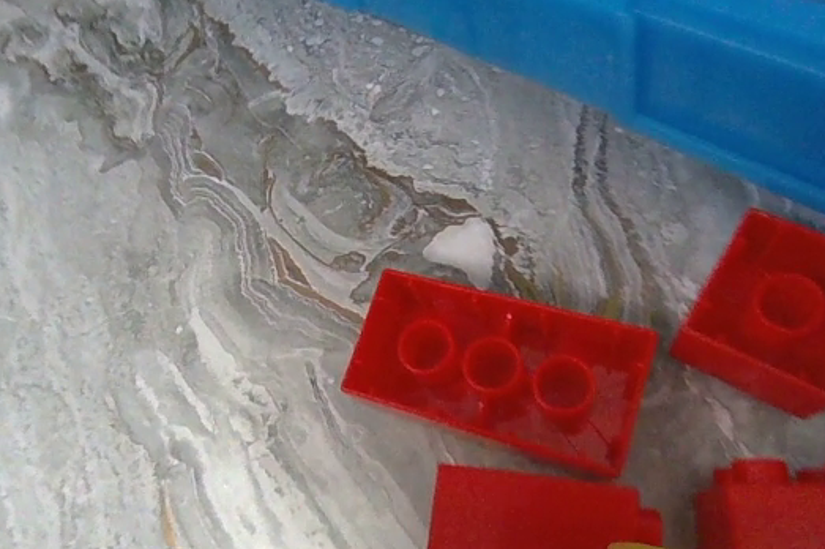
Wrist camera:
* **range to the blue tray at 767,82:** 0.112 m
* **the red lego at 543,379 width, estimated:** 0.031 m
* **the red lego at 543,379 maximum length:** 0.063 m
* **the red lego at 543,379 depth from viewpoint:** 0.135 m
